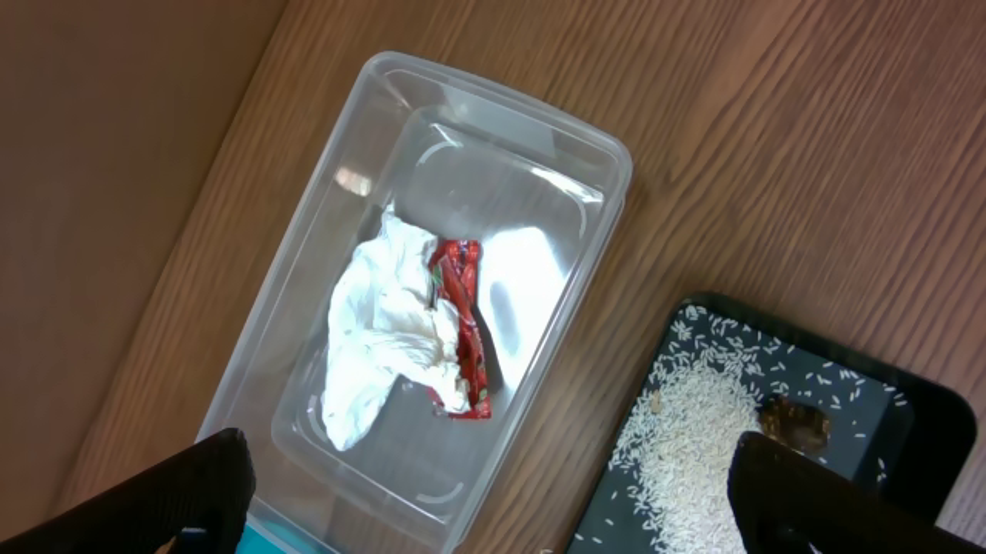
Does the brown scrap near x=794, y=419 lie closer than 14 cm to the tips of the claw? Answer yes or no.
No.
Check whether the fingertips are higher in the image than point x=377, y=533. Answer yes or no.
Yes.
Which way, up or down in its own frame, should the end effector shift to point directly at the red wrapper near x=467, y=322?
Down.
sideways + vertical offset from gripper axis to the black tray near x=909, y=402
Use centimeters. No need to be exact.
28 cm to the right and 14 cm down.
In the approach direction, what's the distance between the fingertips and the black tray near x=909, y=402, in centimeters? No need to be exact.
20 cm.
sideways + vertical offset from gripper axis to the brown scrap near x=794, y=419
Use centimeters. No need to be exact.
21 cm to the right and 16 cm down.
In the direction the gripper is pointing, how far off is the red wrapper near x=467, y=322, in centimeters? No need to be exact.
25 cm.
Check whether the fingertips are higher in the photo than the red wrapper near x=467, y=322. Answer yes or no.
No.
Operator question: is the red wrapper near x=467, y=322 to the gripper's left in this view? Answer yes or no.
Yes.
